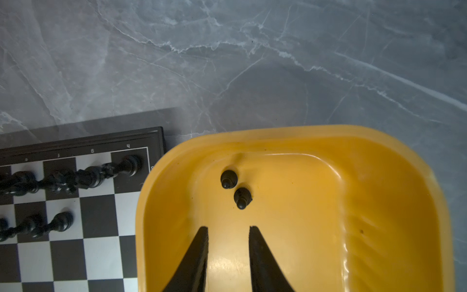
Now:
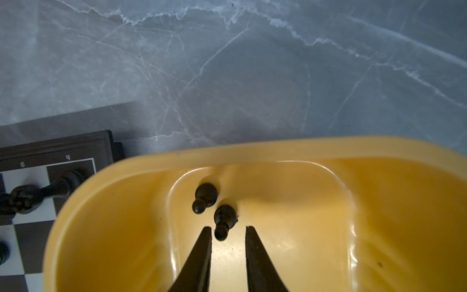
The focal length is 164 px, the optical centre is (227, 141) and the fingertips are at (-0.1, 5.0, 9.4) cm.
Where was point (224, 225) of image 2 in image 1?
[244, 199]
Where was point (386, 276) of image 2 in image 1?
[367, 241]
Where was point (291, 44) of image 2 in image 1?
[294, 70]
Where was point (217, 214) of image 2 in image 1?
[237, 194]
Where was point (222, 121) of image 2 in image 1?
[242, 124]
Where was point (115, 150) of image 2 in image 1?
[163, 142]
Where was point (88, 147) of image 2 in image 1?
[145, 138]
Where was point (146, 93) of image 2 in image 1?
[185, 101]
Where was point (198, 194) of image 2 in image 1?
[224, 176]
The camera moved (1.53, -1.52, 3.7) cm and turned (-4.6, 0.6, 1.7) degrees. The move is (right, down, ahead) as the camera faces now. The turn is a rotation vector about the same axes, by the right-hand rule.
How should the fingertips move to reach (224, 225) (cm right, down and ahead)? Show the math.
Match in image 1: (244, 199)
Lens distortion: small
With the camera's turn undone = (244, 199) rotated by (4.6, -0.6, -1.7) degrees = (243, 184)
Disparity in y = 184 - 225 = -41 px
Pixels from centre = 184 - 141 = 43 px
Depth = (focal length * move down - pixels from centre * move ahead) / disparity = (164 * (-1.52) - 43 * 3.7) / (-41) = (-249.28 - 159.1) / (-41) = -408.38 / (-41) = 10.0 cm
Right of the camera: about -0.2 cm
Down from the camera: about 4.8 cm
From the fingertips = (right, down, depth) - fingertips = (-0.2, 4.8, 10.0) - (-0.1, 5.0, 9.4) = (-0.1, -0.2, 0.6) cm
Would closing now pinch that exact spot? maybe
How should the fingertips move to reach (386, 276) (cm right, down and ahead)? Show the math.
Match in image 1: (367, 241)
Lens distortion: small
With the camera's turn undone = (367, 241) rotated by (4.6, -0.6, -1.7) degrees = (361, 219)
Disparity in y = 219 - 276 = -57 px
Pixels from centre = 219 - 141 = 78 px
Depth = (focal length * move down - pixels from centre * move ahead) / disparity = (164 * (-1.52) - 78 * 3.7) / (-57) = (-249.28 - 288.6) / (-57) = -537.88 / (-57) = 9.4 cm
Right of the camera: about 9.2 cm
Down from the camera: about 7.3 cm
From the fingertips = (right, down, depth) - fingertips = (9.2, 7.3, 9.4) - (-0.1, 5.0, 9.4) = (9.3, 2.3, 0.0) cm
Would closing now pinch that exact spot? no
